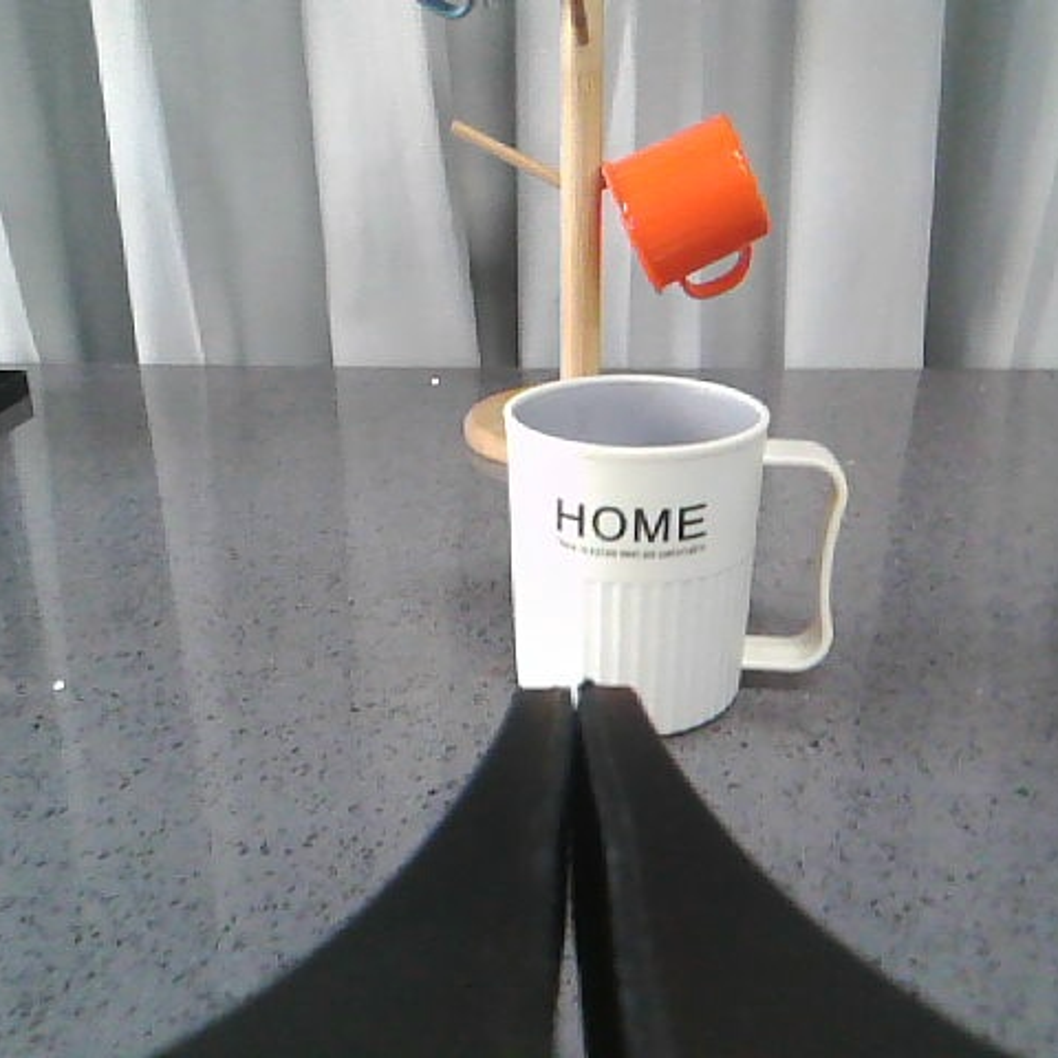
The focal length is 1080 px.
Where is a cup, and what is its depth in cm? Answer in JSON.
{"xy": [633, 468], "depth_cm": 30.2}
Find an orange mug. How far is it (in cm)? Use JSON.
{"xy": [688, 197], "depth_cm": 53.7}
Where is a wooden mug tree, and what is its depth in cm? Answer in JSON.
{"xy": [580, 166], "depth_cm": 55.3}
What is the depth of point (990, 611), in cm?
41.9
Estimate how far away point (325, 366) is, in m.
0.75
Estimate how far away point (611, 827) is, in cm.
8.3
